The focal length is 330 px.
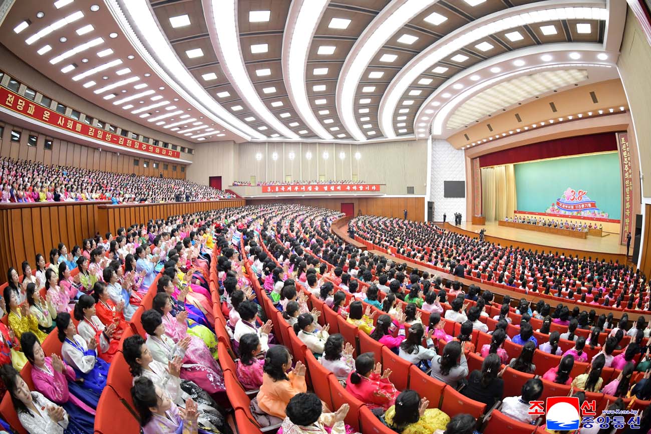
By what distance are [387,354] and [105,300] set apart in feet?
6.96

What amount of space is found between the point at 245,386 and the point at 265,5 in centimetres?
734

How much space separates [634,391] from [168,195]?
14719 mm

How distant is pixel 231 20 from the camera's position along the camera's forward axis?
743cm

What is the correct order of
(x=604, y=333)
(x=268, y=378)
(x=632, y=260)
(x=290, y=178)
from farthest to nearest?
(x=290, y=178), (x=632, y=260), (x=604, y=333), (x=268, y=378)

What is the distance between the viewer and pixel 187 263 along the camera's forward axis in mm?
4160

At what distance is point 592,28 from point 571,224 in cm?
1075

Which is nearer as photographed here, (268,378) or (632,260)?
(268,378)

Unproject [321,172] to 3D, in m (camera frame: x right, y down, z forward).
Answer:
(-0.30, -3.07, 23.00)

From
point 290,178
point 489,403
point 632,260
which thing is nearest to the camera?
point 489,403

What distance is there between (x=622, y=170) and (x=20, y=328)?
48.3 ft

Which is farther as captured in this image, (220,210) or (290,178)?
(290,178)

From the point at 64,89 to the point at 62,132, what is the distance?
4.82 feet

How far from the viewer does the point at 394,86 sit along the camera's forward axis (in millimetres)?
11523

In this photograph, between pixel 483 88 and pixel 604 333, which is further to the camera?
pixel 483 88

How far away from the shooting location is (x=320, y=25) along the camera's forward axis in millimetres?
7680

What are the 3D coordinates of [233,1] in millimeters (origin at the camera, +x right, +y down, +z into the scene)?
(-1807, -4238, 6520)

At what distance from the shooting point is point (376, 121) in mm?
17125

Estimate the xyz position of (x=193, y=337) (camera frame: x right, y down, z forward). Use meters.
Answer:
(-0.85, 0.78, 2.14)

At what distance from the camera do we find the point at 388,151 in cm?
2194

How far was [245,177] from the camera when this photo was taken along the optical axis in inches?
869

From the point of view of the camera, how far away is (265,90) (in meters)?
12.2

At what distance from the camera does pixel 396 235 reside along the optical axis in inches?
464
